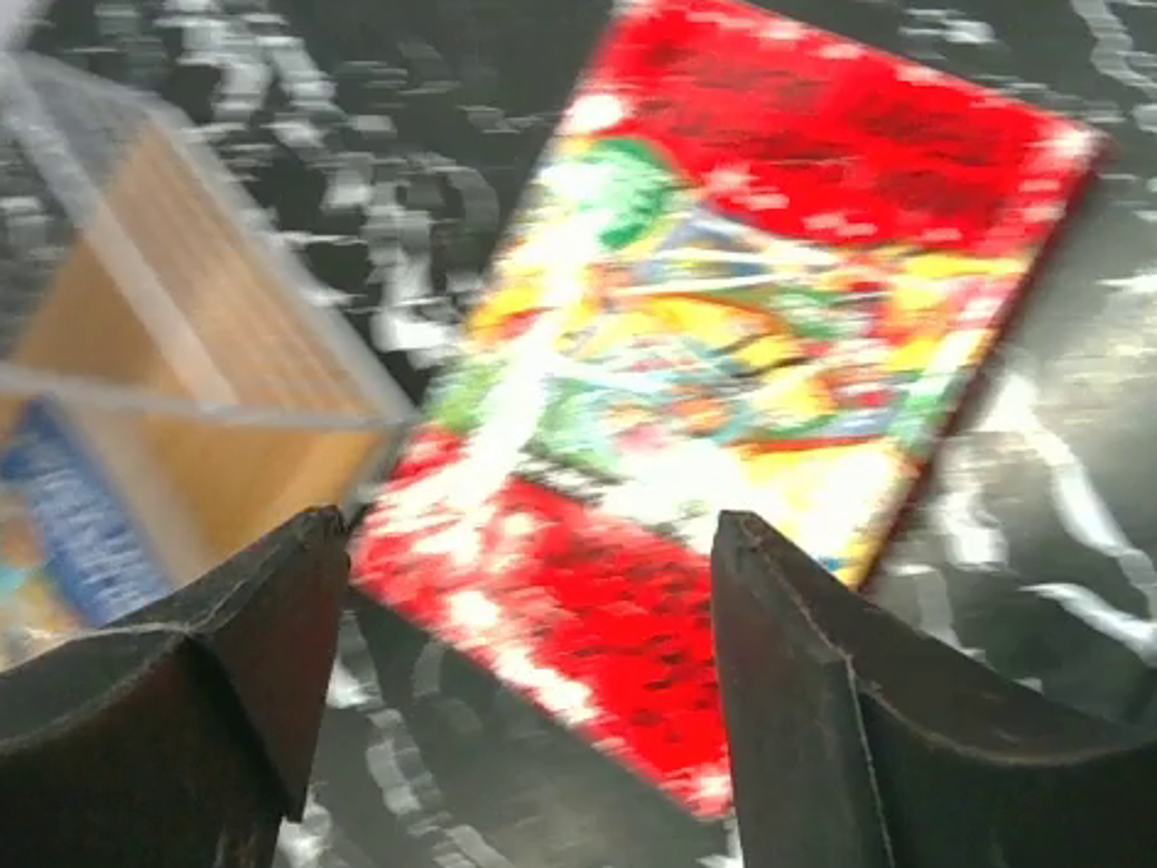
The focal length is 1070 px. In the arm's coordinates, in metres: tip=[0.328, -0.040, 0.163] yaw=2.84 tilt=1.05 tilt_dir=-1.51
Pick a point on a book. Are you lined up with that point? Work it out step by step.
Book: at (792, 204)
Where the gripper would land if lowered straight down: (830, 505)
Gap right in the image ~ -0.007 m
Gap up in the image ~ 0.077 m
Image right, in the arm's axes = (cos(yaw), sin(yaw)) = (cos(2.84), sin(2.84)) = (-0.955, 0.297)
Image up, in the arm's axes = (-sin(yaw), cos(yaw)) = (-0.297, -0.955)
Move = gap right * image right + gap up * image up = -0.007 * (-0.955, 0.297) + 0.077 * (-0.297, -0.955) = (-0.016, -0.076) m
Goal = tip + move = (0.328, -0.040) + (-0.016, -0.076) = (0.312, -0.116) m
Distance to move = sqrt((-0.016)**2 + (-0.076)**2) = 0.078 m
Lined up (within 0.02 m)? 0.078 >= 0.02, so no
